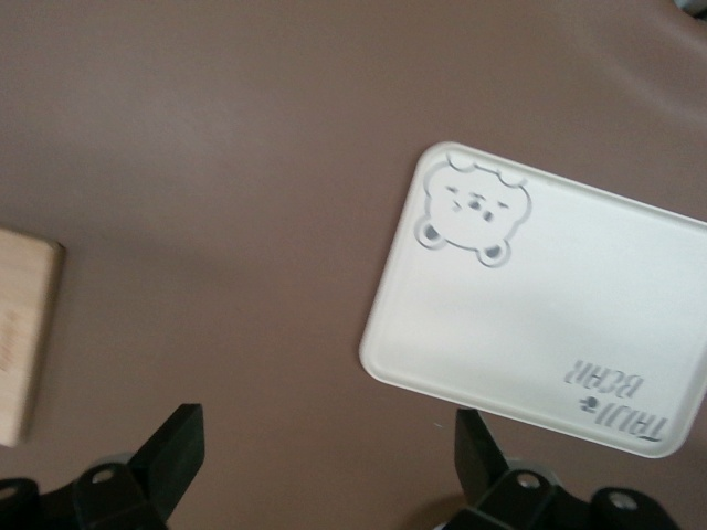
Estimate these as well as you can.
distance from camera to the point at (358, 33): 44 cm
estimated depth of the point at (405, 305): 47 cm
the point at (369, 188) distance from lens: 46 cm
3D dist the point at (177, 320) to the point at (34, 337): 16 cm
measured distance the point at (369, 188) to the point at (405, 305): 13 cm
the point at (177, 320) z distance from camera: 48 cm
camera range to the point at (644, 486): 50 cm
